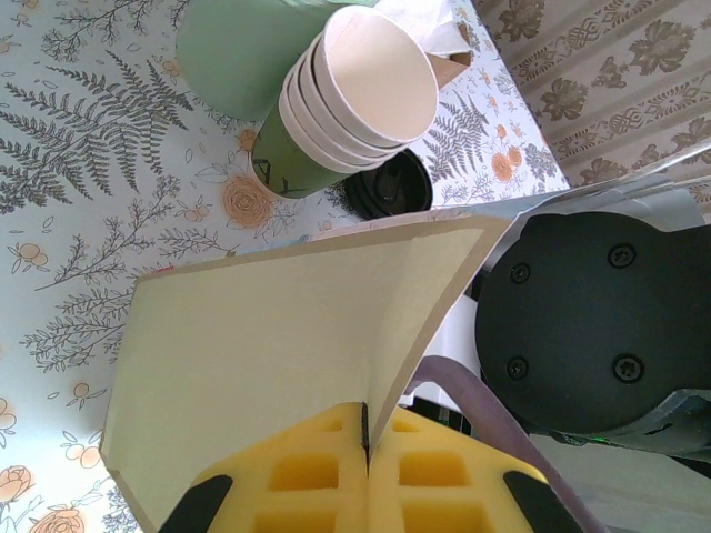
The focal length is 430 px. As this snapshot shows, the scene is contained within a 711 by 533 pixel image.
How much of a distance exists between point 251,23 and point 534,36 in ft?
1.786

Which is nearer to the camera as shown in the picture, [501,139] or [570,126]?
[501,139]

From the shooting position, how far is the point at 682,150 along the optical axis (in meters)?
0.603

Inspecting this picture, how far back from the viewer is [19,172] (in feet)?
0.914

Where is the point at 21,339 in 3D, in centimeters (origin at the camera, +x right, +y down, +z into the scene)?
(-20.7, 4.4, 26.3)

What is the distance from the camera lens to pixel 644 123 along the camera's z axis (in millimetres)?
620

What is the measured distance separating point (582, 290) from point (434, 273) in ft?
0.142

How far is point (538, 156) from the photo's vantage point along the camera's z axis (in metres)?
0.638

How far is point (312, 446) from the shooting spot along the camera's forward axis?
0.072 meters

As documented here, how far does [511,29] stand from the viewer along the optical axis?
67.2 cm

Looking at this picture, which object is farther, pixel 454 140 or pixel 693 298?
pixel 454 140

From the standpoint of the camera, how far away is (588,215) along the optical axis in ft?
0.366

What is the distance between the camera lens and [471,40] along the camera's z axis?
60.1cm

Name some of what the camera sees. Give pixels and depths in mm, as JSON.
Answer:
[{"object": "gift bag", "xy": [279, 333], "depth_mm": 138}]

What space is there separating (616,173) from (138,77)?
2.222 ft

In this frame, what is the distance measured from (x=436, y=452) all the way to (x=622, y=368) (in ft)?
0.197

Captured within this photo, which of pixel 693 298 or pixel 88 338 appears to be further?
pixel 88 338

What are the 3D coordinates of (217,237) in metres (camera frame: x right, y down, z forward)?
(-0.113, -0.024, 0.345)
